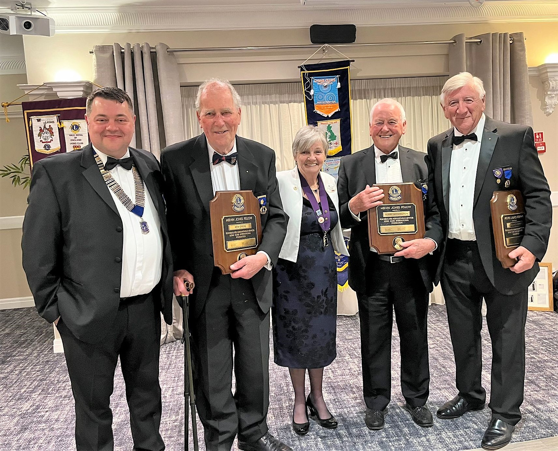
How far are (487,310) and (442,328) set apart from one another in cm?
198

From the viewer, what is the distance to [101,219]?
1816 millimetres

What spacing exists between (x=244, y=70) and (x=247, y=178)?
9.01 ft

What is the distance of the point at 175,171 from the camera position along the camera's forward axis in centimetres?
207

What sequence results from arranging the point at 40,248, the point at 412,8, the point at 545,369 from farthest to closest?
the point at 412,8, the point at 545,369, the point at 40,248

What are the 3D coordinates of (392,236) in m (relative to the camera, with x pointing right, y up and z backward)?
(0.60, -0.06, -2.29)

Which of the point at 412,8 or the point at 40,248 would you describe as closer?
the point at 40,248

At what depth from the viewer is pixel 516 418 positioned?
231 centimetres

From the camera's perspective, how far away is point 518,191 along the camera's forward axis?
225cm

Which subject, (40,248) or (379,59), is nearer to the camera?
(40,248)

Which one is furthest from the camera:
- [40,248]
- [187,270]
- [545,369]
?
[545,369]

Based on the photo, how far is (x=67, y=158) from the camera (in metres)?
1.86

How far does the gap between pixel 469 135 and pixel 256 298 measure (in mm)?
1410

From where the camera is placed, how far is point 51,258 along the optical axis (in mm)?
1780

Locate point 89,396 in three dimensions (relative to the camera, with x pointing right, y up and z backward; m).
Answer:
(-0.82, -0.74, -1.86)

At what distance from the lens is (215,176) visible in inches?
82.3

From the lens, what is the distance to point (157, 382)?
207cm

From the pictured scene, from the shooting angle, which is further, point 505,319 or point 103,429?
point 505,319

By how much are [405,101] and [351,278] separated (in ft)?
10.4

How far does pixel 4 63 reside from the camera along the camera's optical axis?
5.78 meters

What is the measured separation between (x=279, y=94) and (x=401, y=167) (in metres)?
2.69

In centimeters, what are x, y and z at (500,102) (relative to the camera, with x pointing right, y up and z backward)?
(232, 128, -453)

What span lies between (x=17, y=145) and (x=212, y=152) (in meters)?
5.04
